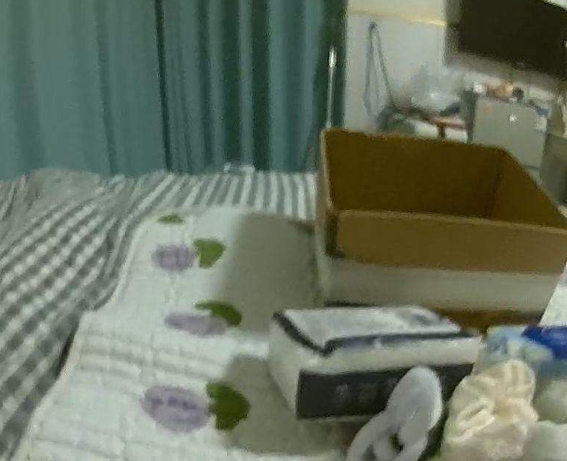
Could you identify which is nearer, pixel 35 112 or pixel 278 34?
pixel 35 112

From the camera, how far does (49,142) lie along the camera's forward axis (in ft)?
3.740

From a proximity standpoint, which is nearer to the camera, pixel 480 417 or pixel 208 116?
pixel 480 417

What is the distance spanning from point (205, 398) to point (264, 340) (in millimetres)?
77

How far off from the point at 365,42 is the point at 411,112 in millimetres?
441

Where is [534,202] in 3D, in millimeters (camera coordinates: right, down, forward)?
(251, -42, 413)

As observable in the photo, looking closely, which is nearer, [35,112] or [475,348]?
[475,348]

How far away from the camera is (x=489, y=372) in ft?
0.793

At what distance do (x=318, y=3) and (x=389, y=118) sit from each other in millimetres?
697

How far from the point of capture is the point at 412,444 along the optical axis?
20.7 cm

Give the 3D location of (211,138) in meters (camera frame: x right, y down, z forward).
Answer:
(-0.367, -0.498, 2.362)

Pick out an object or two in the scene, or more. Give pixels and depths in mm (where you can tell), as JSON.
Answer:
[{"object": "navy-white wipes pack", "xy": [368, 358], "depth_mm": 237}, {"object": "cream lace scrunchie", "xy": [494, 417]}, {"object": "blue tissue pack", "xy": [545, 348], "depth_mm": 264}, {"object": "open cardboard box", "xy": [435, 209]}, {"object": "rolled grey-white sock", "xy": [394, 440], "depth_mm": 216}]

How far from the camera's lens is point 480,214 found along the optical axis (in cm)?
51.5

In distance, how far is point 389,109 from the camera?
2256 millimetres

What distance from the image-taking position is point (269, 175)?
698mm

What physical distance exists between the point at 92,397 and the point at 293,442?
5.01 inches

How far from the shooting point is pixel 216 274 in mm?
420

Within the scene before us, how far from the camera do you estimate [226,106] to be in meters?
2.314
